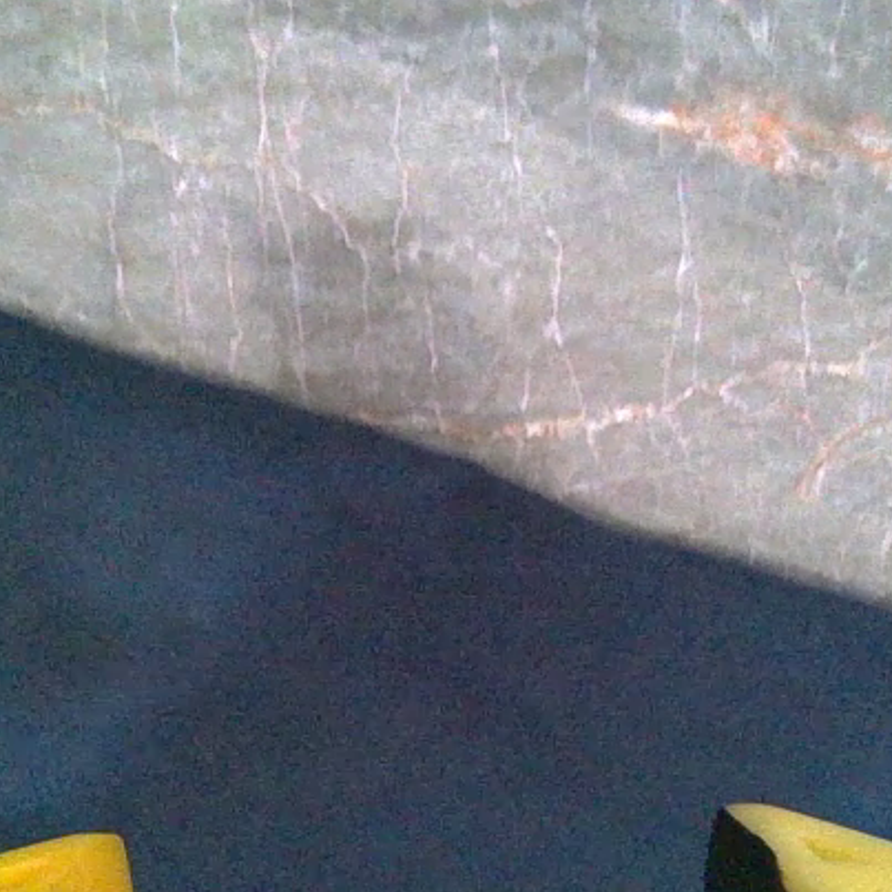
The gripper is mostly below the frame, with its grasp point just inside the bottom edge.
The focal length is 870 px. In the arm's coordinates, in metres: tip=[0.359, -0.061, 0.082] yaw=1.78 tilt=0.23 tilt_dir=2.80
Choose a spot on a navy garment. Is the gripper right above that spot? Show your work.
Navy garment: pixel (264, 731)
Where the gripper would land: (373, 625)
Error right in the picture: about -0.022 m
Error up in the picture: about -0.020 m
Picture right, in the arm's axes = (cos(yaw), sin(yaw)) = (cos(1.78), sin(1.78)) = (-0.208, 0.978)
Picture up, in the arm's axes = (-sin(yaw), cos(yaw)) = (-0.978, -0.208)
Move = error right * picture right + error up * picture up = -0.022 * (-0.208, 0.978) + (-0.020) * (-0.978, -0.208) = (0.024, -0.017) m
New position = tip + move = (0.359, -0.061) + (0.024, -0.017) = (0.383, -0.078) m
Length of the move = sqrt(0.024^2 + (-0.017)^2) = 0.029 m
Lined up (within 0.02 m)? 0.029 >= 0.02, so no
